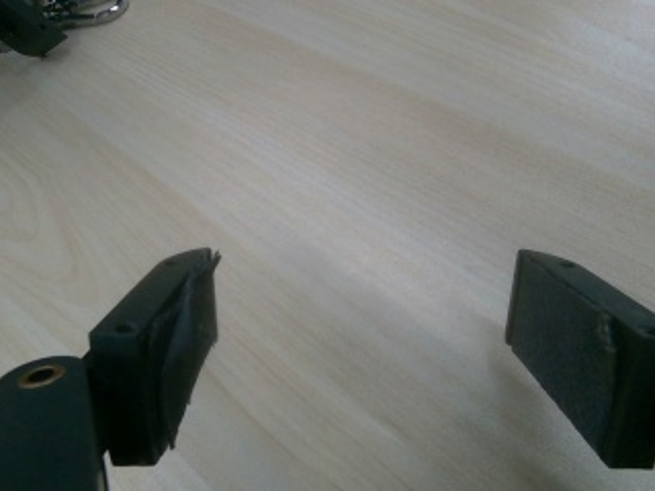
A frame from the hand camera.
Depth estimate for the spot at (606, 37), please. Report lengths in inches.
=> About 6.2 in.
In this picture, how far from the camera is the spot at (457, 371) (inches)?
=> About 4.8 in.
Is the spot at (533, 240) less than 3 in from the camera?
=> No.
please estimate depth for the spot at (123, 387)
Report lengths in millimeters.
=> About 64 mm.
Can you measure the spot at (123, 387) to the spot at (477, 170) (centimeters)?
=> About 12.2 cm.
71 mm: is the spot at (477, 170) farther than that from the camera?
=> Yes.
